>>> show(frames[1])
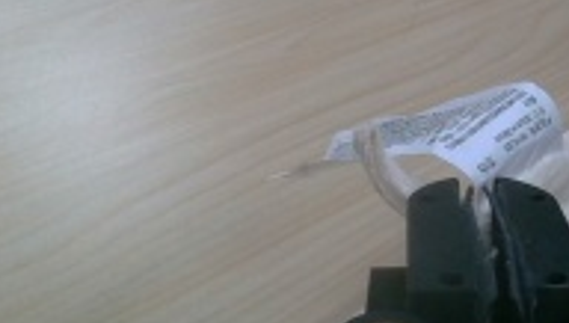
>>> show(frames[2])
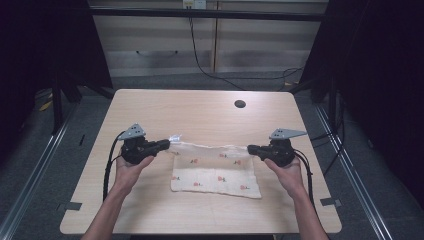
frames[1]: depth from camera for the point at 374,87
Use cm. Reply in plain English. That's 32.6 centimeters.
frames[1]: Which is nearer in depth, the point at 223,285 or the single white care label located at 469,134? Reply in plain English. Pretty sure it's the single white care label located at 469,134.
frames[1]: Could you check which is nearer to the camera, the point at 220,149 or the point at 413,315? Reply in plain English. The point at 413,315 sits closer.
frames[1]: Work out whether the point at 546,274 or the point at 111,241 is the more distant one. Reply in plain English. The point at 111,241 is further away.
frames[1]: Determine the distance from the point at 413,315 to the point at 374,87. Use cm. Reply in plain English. About 26.2 centimeters, straight-line.
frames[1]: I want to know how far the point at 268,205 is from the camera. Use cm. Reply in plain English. About 26.1 centimeters from the camera.
